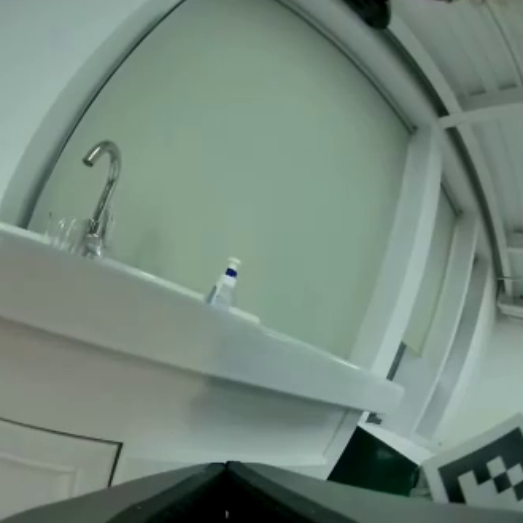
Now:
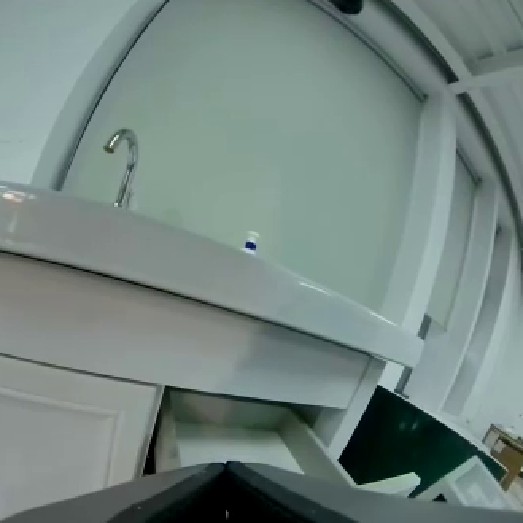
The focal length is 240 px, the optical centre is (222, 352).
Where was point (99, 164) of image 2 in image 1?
[79, 176]
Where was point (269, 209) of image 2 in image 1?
[251, 234]
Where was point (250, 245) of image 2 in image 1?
[230, 272]
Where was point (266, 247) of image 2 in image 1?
[245, 274]
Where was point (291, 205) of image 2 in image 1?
[273, 231]
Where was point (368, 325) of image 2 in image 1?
[345, 379]
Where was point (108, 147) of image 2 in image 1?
[88, 159]
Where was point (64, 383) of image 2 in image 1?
[17, 438]
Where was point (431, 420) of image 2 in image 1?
[403, 457]
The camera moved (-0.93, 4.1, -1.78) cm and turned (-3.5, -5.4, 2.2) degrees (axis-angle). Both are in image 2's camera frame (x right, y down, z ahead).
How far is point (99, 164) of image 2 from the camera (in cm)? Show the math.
Same point in image 1: (79, 176)
Lens distortion: too large to triangulate
Estimated depth ≈ 57.9 cm
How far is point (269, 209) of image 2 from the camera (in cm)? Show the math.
Same point in image 1: (251, 234)
Lens distortion: too large to triangulate
Estimated depth ≈ 79.3 cm
